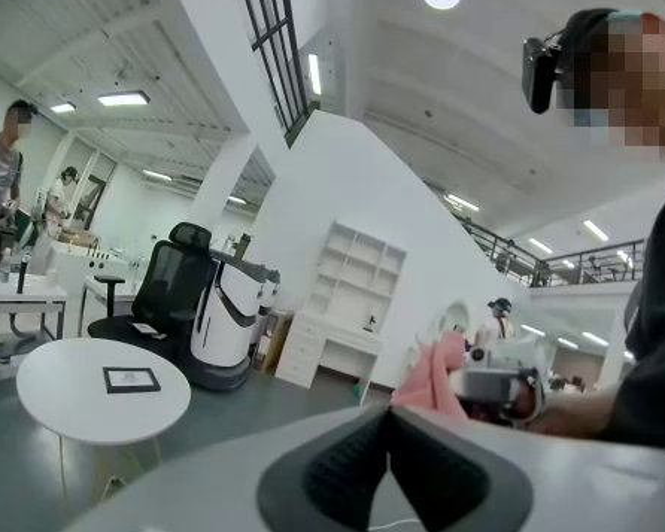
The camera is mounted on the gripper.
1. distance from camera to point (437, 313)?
About 3.14 metres.
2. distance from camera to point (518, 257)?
About 5.31 metres.
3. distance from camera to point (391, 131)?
About 6.16 metres.
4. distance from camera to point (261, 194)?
About 5.18 metres.
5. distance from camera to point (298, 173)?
About 3.47 metres.
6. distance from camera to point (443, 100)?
About 4.49 metres.
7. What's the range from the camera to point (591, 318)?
About 3.12 metres.
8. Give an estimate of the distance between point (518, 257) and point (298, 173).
About 6.35 metres.
